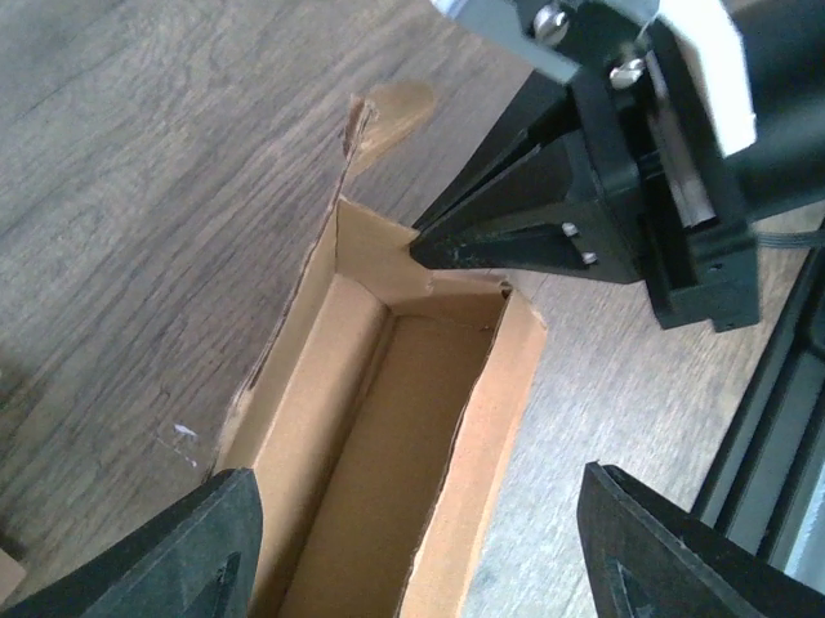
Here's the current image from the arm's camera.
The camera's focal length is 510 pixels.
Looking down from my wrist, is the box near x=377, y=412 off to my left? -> yes
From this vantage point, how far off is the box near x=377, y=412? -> Approximately 26.0 centimeters.
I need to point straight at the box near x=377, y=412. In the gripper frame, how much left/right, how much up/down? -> Left by 2.2 centimeters, down by 8.4 centimeters.
